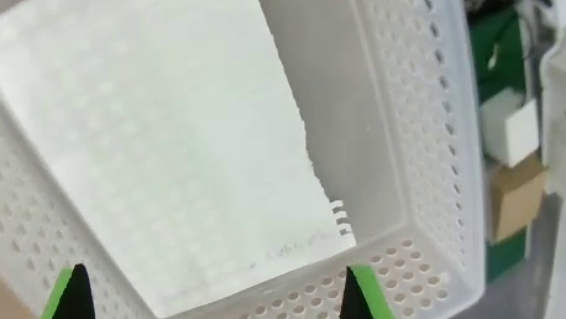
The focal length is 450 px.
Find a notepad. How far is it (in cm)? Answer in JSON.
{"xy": [137, 74], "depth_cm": 21.2}
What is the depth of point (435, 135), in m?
0.204
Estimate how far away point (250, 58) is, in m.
0.219
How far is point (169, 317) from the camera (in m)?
0.288
